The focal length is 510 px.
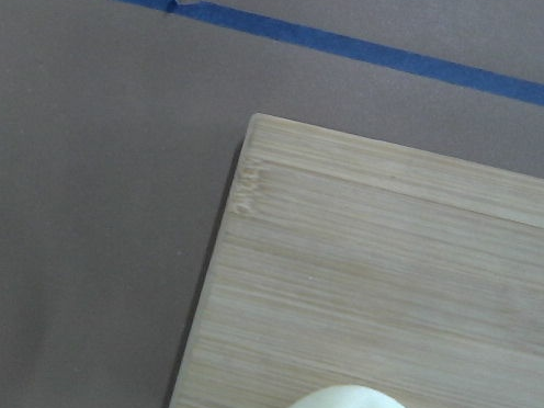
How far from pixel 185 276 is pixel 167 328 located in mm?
20

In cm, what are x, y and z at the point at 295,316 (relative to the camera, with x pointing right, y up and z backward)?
(0.9, -4.1, -18.7)

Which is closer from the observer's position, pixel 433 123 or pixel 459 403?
pixel 459 403

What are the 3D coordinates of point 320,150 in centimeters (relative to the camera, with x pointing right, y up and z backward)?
(1.9, 2.1, -19.7)

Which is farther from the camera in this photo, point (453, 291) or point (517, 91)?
point (517, 91)

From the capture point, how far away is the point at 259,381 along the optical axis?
0.595 feet

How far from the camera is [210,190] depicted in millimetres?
205

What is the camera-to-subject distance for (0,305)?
7.63 inches

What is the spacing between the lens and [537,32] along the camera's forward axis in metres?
0.224

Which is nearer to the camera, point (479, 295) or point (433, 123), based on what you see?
point (479, 295)

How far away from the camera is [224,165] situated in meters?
0.207

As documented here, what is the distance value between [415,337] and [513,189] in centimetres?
7.0

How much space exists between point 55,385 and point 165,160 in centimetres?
9.4

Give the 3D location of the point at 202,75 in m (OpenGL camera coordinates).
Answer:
(-0.030, 0.055, -0.213)

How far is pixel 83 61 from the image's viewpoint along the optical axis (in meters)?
0.212

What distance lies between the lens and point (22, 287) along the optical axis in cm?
19.5

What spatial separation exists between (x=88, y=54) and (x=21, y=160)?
53 millimetres

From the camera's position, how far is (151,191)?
0.669 feet

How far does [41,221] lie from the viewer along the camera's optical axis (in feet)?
0.656

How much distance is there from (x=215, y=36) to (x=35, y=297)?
5.07 inches

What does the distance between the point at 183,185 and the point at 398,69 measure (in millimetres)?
105
